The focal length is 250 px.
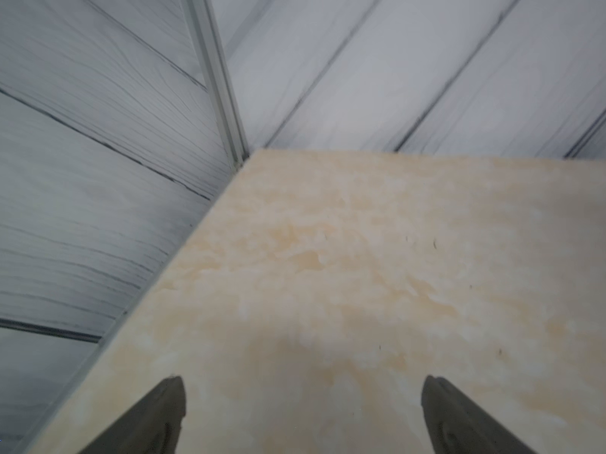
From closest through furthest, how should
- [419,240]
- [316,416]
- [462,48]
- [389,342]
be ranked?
[316,416], [389,342], [419,240], [462,48]

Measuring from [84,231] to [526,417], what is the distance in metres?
0.392

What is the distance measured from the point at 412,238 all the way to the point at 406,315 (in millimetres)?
88

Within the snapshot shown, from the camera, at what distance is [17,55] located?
0.701 feet

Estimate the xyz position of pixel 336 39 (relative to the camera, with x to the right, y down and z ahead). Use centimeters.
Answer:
(4.1, -21.3, 32.2)

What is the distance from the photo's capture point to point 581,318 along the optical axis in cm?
20.2

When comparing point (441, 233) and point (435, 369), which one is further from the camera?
point (441, 233)

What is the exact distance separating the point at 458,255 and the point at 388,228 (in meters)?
0.070

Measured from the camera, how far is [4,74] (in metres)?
0.207

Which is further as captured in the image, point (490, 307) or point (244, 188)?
point (244, 188)

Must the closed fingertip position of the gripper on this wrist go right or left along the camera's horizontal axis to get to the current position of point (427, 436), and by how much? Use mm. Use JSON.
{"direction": "right", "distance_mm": 81}

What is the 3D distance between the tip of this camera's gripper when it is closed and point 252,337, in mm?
125

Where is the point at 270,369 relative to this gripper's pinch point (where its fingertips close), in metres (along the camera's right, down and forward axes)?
(-0.021, 0.047, 0.096)

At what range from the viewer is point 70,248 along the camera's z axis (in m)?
0.241

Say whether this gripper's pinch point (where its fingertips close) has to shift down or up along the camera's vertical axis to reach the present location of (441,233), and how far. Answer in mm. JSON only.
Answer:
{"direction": "up", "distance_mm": 47}

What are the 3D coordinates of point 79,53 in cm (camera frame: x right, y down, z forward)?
(-22.3, -16.2, 25.3)

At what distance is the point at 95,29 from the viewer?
261 millimetres

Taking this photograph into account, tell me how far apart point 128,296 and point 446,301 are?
33.0cm

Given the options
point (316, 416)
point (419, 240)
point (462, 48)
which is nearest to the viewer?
point (316, 416)

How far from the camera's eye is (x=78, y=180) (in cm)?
25.0

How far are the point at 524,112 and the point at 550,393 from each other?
302 millimetres

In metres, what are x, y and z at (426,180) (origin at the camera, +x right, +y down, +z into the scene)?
(0.162, -0.056, 0.344)

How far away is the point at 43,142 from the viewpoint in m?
0.226

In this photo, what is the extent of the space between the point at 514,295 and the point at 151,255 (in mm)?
382

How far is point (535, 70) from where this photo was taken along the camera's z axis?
0.305 meters

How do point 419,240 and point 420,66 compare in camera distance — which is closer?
point 419,240

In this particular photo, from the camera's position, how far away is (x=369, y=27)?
12.21 inches
